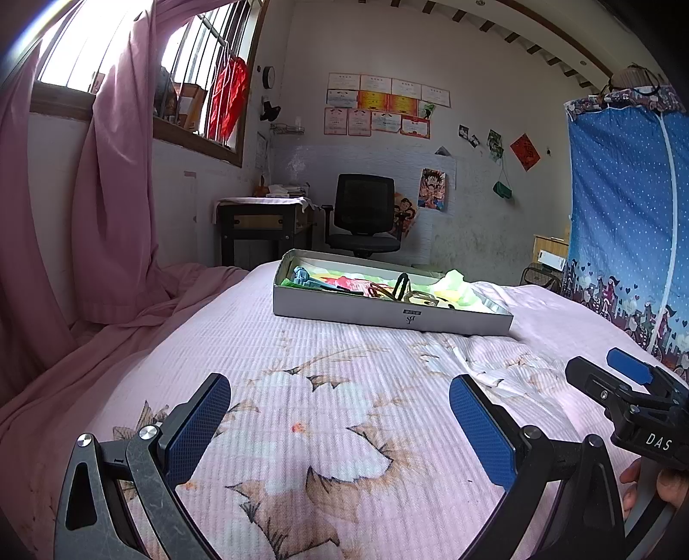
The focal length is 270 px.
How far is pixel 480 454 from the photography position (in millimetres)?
71

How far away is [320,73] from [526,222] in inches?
99.30

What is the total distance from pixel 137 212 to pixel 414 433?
2.136ft

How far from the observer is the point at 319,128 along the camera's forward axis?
195.5 centimetres

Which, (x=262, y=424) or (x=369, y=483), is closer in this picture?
(x=369, y=483)

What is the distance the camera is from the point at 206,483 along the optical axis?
0.101 m

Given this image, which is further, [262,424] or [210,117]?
[210,117]

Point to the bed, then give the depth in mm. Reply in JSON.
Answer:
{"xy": [345, 452], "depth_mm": 129}

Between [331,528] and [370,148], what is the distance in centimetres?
241.8

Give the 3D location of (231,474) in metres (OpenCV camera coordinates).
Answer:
(-0.058, 0.092, 0.110)

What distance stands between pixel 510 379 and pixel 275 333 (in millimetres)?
236

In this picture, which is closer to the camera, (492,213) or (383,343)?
(383,343)

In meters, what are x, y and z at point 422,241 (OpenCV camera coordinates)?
(0.742, -0.536, 2.287)

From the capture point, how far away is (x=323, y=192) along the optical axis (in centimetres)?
212.8

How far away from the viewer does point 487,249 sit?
2.298 metres

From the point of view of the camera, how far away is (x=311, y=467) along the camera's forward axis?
12.0 cm

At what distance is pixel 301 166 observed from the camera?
2050 mm

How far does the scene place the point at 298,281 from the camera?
1.016ft
